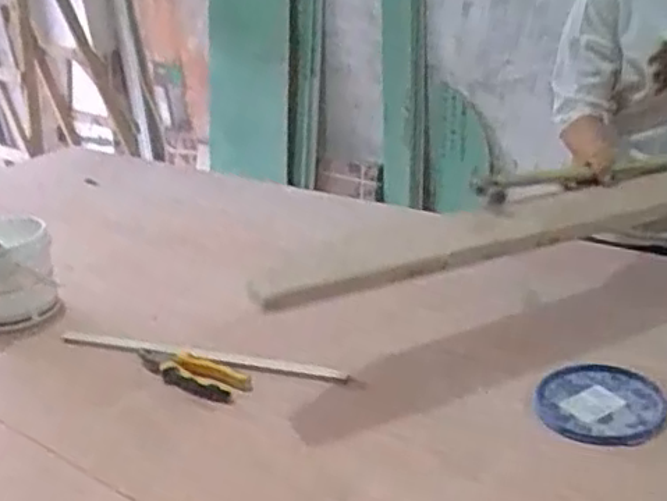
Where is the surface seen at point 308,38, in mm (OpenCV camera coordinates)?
(-76, -651, 2548)

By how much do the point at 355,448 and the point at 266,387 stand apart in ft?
0.600

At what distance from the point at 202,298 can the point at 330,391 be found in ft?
1.155

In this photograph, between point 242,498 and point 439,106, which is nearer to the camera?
point 242,498

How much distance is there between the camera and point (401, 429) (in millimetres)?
976

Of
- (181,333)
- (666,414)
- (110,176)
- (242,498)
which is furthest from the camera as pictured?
(110,176)

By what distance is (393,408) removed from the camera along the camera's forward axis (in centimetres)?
102.6

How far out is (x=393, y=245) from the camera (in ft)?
4.410

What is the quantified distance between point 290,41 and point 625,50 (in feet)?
4.590

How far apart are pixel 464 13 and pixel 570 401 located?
5.893ft

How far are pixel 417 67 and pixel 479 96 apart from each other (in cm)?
25.5

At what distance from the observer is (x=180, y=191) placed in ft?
5.867

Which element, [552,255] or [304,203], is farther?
[304,203]

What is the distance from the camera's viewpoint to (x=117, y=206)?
182.7cm

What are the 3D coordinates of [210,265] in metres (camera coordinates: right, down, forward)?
(-0.214, 0.026, 1.429)

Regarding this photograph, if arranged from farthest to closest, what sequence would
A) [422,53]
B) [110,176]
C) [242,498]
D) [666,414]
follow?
[422,53] > [110,176] > [666,414] > [242,498]

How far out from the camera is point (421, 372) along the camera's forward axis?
3.541 ft

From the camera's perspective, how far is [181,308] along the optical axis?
1.308m

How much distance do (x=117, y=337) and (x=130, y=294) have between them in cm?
16.6

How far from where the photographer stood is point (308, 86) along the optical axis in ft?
8.638

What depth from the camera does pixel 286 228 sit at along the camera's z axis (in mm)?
1546

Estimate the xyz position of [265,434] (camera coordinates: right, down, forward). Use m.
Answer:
(-0.084, 0.226, 0.991)

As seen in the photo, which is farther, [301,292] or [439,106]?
[439,106]
